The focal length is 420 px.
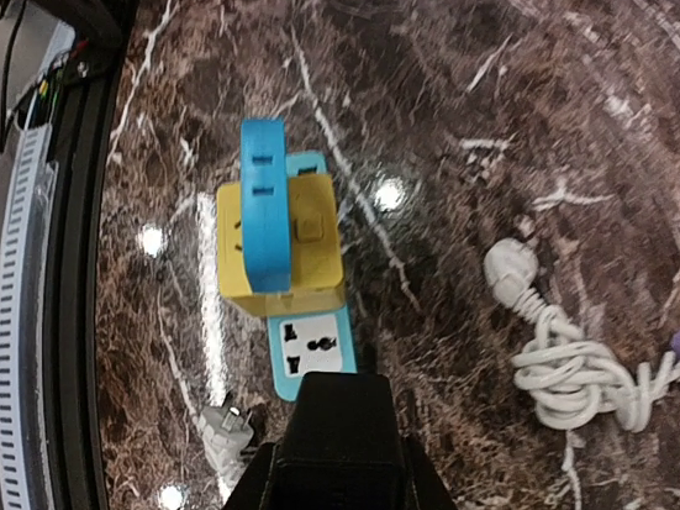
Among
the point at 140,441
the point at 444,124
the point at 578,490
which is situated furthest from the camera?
the point at 444,124

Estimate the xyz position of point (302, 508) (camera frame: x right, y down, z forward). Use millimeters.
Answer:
(-7, 50, 73)

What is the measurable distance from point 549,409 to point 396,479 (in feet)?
0.645

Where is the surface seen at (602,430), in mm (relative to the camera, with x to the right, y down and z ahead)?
(179, 120, 234)

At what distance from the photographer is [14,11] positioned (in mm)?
448

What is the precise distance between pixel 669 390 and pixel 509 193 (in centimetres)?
19.5

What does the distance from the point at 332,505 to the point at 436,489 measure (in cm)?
2.0

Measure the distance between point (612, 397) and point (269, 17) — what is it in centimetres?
42.5

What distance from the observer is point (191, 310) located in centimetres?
28.5

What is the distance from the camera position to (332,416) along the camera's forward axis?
3.63 inches

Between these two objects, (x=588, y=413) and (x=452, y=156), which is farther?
(x=452, y=156)

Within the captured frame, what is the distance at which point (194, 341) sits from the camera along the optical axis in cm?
27.9

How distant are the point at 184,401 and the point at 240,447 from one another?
5.9 cm

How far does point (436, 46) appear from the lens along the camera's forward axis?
335 mm

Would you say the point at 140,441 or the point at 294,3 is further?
the point at 294,3

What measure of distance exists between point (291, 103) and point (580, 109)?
0.805ft

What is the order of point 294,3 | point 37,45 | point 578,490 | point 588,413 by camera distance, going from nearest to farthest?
point 588,413
point 578,490
point 294,3
point 37,45

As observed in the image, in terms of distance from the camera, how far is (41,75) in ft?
1.264

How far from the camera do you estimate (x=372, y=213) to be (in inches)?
11.59

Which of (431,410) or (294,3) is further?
(294,3)

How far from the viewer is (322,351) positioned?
0.241 metres

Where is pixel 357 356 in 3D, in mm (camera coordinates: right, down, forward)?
(11, 65, 267)

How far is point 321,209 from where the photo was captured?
200mm
